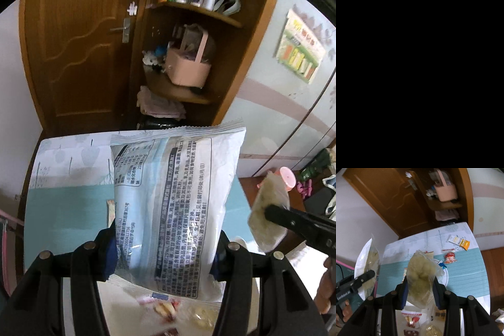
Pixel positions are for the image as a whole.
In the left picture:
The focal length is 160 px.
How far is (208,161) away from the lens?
0.089m

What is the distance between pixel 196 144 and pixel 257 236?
0.144 meters

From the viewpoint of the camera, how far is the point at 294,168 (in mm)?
1578

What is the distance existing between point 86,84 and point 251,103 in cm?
112.5

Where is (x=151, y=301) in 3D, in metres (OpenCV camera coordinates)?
(-0.026, 0.247, 0.215)

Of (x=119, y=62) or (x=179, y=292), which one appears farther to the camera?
(x=119, y=62)

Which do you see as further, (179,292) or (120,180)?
(120,180)

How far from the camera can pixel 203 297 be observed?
0.068 meters

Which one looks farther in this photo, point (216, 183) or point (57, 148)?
point (57, 148)

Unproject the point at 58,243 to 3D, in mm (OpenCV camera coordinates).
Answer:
(-253, 174, 275)

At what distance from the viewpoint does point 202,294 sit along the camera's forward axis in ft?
0.224

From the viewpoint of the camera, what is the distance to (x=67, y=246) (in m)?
0.277

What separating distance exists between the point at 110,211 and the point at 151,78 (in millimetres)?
674

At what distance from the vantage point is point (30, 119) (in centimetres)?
90.5

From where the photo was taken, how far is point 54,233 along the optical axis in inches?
11.16

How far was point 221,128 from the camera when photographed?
10.5 cm

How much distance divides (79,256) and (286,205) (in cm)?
18.9
